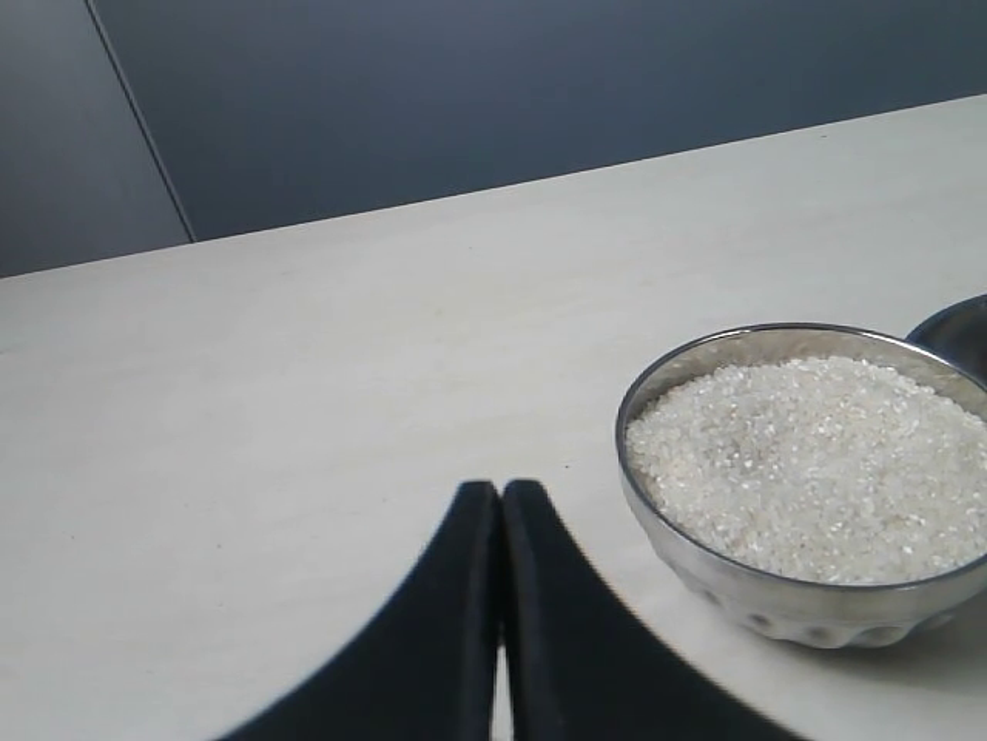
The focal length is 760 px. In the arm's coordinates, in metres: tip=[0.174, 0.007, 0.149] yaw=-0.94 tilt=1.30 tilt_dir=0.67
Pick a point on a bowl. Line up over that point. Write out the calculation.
Bowl: at (742, 595)
Where the gripper would land: below the picture
Error right in the picture ≈ 0.063 m
Error up in the picture ≈ 0.067 m
Picture right, in the arm's axes = (cos(yaw), sin(yaw)) = (cos(-0.94), sin(-0.94)) = (0.590, -0.808)
Picture up, in the arm's axes = (-sin(yaw), cos(yaw)) = (0.808, 0.590)
Move = error right * picture right + error up * picture up = 0.063 * (0.590, -0.808) + 0.067 * (0.808, 0.590) = (0.091, -0.011) m
New position = tip + move = (0.174, 0.007) + (0.091, -0.011) = (0.265, -0.004) m
Length of the move = sqrt(0.091^2 + (-0.011)^2) = 0.092 m
Lined up before moving (within 0.02 m)? 0.092 >= 0.02, so no
